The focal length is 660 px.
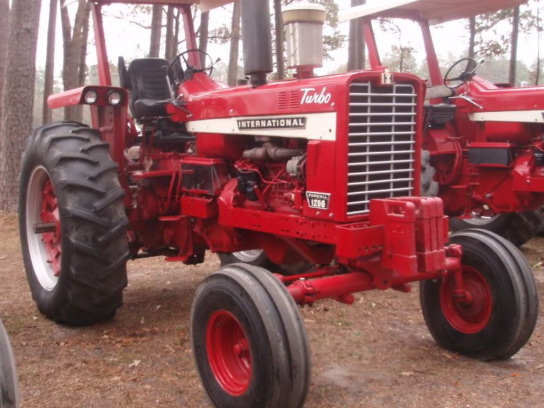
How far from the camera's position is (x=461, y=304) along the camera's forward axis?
407cm

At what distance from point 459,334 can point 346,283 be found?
99cm

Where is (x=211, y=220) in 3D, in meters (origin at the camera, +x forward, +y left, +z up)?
(4.62, 0.43, -0.12)

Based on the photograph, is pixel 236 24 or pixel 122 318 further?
pixel 236 24

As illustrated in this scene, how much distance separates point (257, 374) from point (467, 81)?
4562mm

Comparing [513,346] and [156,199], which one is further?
[156,199]

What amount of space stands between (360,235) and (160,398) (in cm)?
133

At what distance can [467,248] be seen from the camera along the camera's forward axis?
3979 millimetres

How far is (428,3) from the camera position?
6317 millimetres

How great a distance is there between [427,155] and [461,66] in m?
15.2

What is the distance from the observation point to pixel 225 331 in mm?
3408

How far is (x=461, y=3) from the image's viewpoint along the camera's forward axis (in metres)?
6.45

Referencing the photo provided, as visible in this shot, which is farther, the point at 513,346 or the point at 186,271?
the point at 186,271

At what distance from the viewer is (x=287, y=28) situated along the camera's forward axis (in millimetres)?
4078

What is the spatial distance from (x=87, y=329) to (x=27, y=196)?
1212 millimetres

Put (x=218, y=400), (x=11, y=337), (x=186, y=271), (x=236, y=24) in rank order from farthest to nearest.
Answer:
(x=236, y=24), (x=186, y=271), (x=11, y=337), (x=218, y=400)

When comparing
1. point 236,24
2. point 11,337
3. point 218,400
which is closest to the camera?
point 218,400

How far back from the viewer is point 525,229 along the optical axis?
707 cm

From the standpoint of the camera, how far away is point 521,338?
3789mm

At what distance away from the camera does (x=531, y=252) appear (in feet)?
23.5

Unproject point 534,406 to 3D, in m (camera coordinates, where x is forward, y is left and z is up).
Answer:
(3.33, -1.30, -1.00)

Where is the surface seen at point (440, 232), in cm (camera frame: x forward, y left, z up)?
(342, -86, -15)

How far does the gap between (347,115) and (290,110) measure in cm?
42
